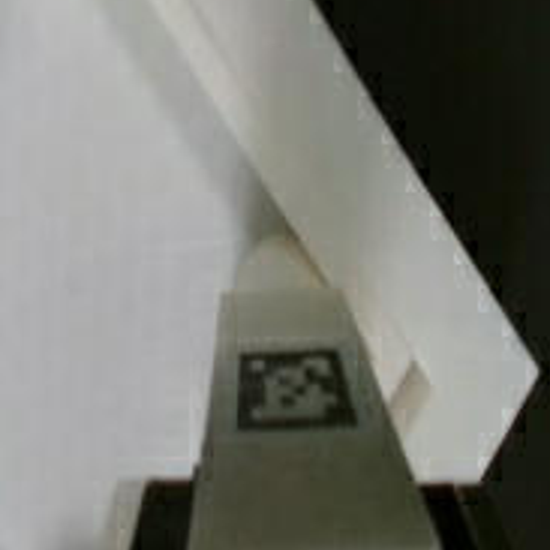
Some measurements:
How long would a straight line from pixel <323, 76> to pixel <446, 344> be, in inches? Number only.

2.0

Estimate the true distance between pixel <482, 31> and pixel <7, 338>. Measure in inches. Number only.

6.3

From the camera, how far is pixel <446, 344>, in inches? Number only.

5.0

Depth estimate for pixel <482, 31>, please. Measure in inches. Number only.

5.5

